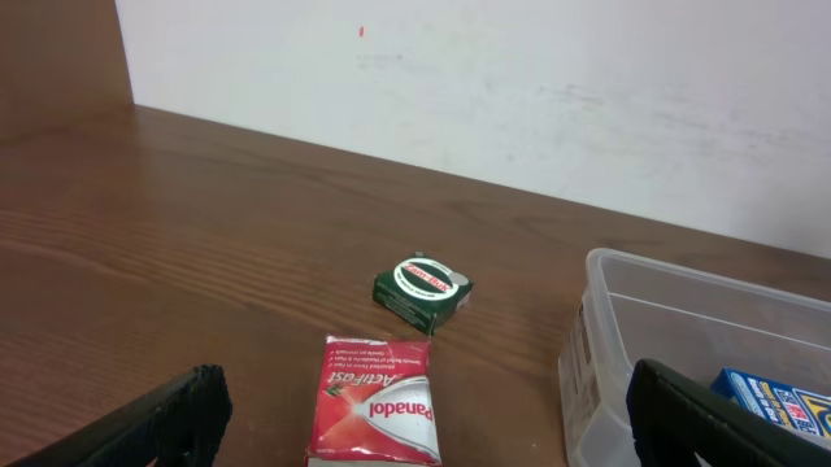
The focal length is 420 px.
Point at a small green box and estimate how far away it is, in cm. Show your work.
Position in the image: (422, 291)
Edges: (391, 270), (453, 310)
Span in the image = sqrt((453 - 391)**2 + (310 - 270)**2) = 74 px
True span ~ 6.1 cm
Distance = focal length * true span / span in the image = 420 * 6.1 / 74 = 34.6 cm
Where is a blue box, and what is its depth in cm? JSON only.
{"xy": [792, 407], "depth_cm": 28.9}
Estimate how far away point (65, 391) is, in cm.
25.1
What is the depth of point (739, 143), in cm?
53.1
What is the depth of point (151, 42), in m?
0.602
